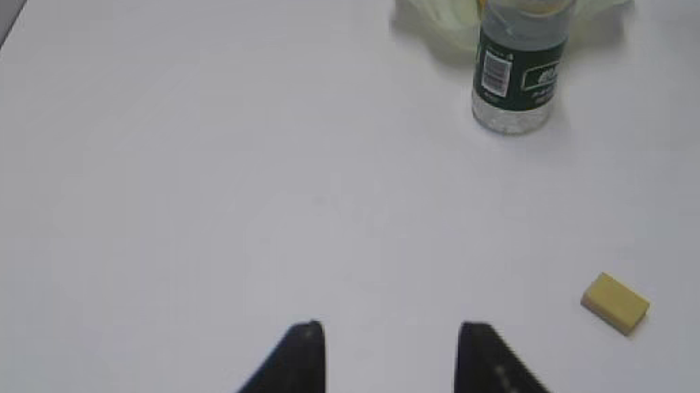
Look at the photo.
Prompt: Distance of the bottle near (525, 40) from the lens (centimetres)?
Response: 42.8 cm

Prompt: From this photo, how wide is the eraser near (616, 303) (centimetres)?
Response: 2.3 cm

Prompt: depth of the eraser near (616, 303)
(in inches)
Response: 15.1 in

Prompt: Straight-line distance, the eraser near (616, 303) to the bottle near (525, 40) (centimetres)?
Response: 17.2 cm

